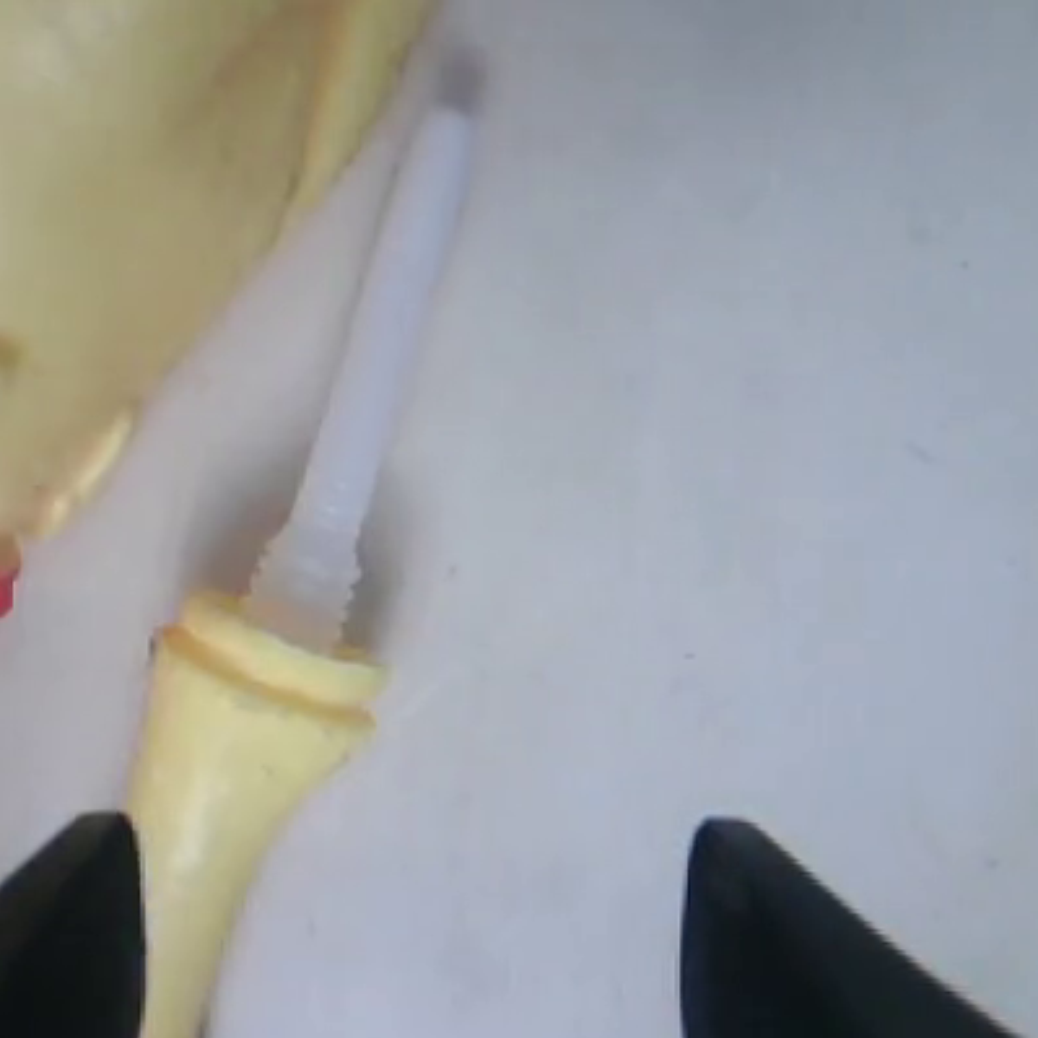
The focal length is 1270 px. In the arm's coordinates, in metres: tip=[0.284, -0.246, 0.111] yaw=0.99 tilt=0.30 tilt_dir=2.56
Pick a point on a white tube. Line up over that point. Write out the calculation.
White tube: pixel (377, 382)
Going straight down, the gripper lands at: (411, 694)
Offset right in the picture ≈ -0.006 m
Offset up in the picture ≈ 0.061 m
Picture right, in the arm's axes = (cos(yaw), sin(yaw)) = (cos(0.99), sin(0.99)) = (0.549, 0.836)
Picture up, in the arm's axes = (-sin(yaw), cos(yaw)) = (-0.836, 0.549)
Move = offset right × picture right + offset up × picture up = -0.006 × (0.549, 0.836) + 0.061 × (-0.836, 0.549) = (-0.054, 0.028) m
New position = tip + move = (0.284, -0.246) + (-0.054, 0.028) = (0.230, -0.218) m
Length of the move = √((-0.054)² + 0.028²) = 0.061 m
Lined up already (within 0.02 m)? 0.061 ≥ 0.02, so no
